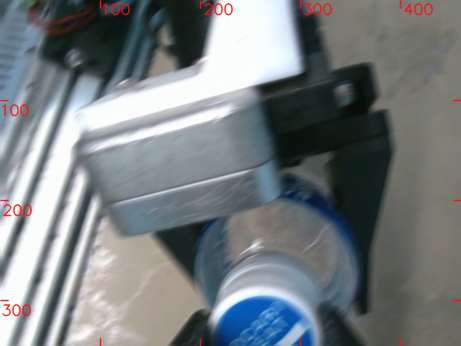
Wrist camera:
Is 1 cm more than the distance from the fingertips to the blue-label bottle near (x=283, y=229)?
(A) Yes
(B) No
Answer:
B
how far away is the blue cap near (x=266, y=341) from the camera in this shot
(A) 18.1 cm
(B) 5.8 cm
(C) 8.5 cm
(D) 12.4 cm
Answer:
C
